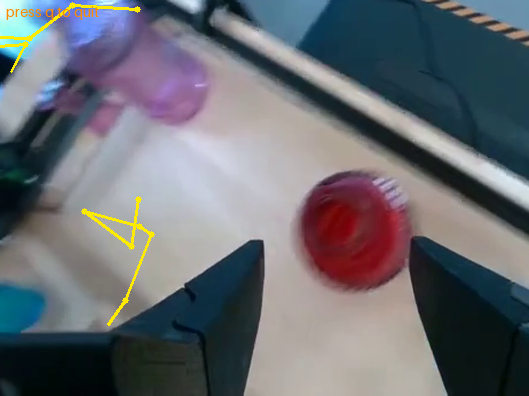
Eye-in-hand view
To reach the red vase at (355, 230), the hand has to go right.
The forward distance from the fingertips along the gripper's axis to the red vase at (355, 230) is 6.1 cm.
